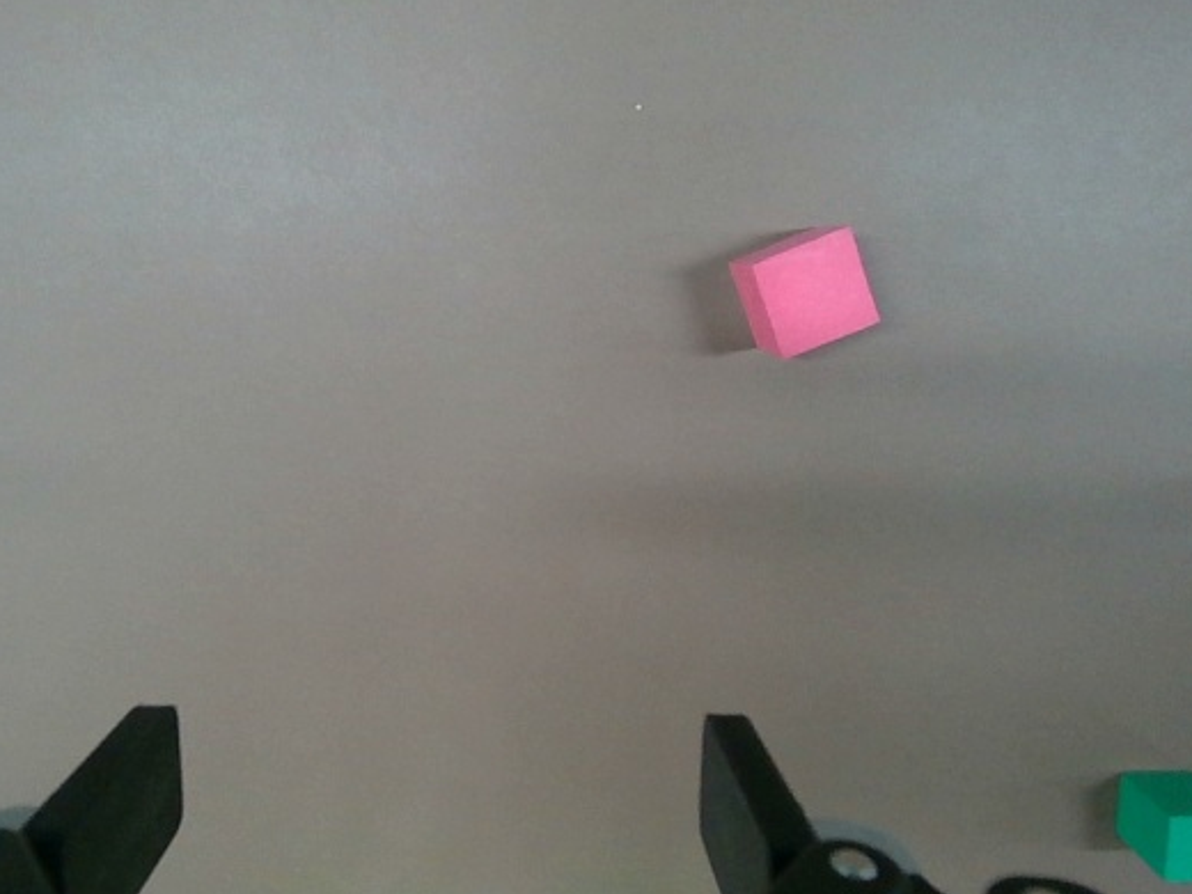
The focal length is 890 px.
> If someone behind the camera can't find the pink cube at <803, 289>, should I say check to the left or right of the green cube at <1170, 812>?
left
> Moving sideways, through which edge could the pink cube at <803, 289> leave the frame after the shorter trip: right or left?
right
